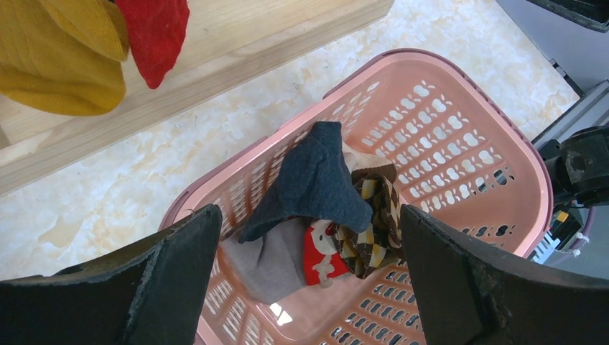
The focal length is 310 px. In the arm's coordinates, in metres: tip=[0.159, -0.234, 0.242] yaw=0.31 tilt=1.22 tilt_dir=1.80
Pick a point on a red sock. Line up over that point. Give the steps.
Red sock: at (318, 248)
Going straight down, the gripper lands at: (271, 252)
Gap right in the image ≈ 0.047 m
Gap up in the image ≈ 0.004 m
Image right, in the arm's axes = (cos(yaw), sin(yaw)) = (cos(0.31), sin(0.31)) = (0.952, 0.305)
Image up, in the arm's axes = (-sin(yaw), cos(yaw)) = (-0.305, 0.952)
Move = gap right · image right + gap up · image up = 0.047 · (0.952, 0.305) + 0.004 · (-0.305, 0.952) = (0.044, 0.018) m
Target = tip + move = (0.159, -0.234) + (0.044, 0.018) = (0.203, -0.216) m
Length of the move = √(0.044² + 0.018²) = 0.048 m
Lined up already (within 0.02 m)? 0.048 ≥ 0.02, so no
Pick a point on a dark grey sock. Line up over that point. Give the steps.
Dark grey sock: at (312, 192)
Going straight down, the gripper lands at: (271, 252)
Gap right in the image ≈ 0.015 m
Gap up in the image ≈ 0.030 m
Image right, in the arm's axes = (cos(yaw), sin(yaw)) = (cos(0.31), sin(0.31)) = (0.952, 0.305)
Image up, in the arm's axes = (-sin(yaw), cos(yaw)) = (-0.305, 0.952)
Move = gap right · image right + gap up · image up = 0.015 · (0.952, 0.305) + 0.030 · (-0.305, 0.952) = (0.005, 0.033) m
Target = tip + move = (0.159, -0.234) + (0.005, 0.033) = (0.164, -0.201) m
Length of the move = √(0.005² + 0.033²) = 0.033 m
Lined up already (within 0.02 m)? 0.033 ≥ 0.02, so no
